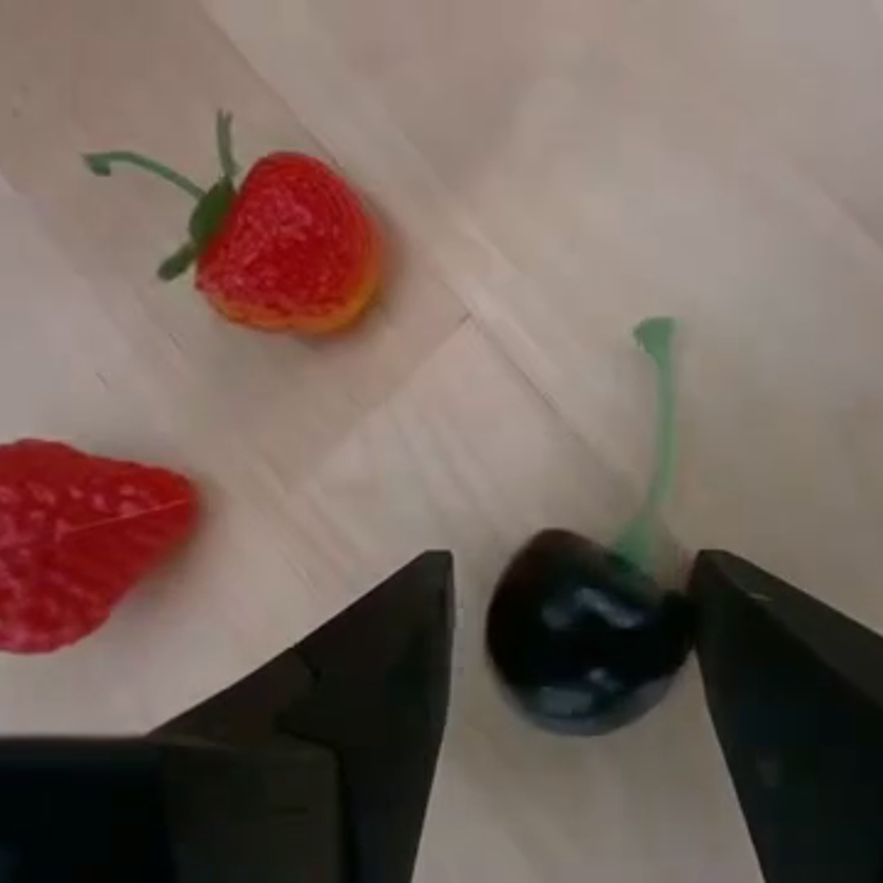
The span of the dark cherry from edge to edge is 2.4 cm.
The camera is separated from the dark cherry by 9.4 cm.
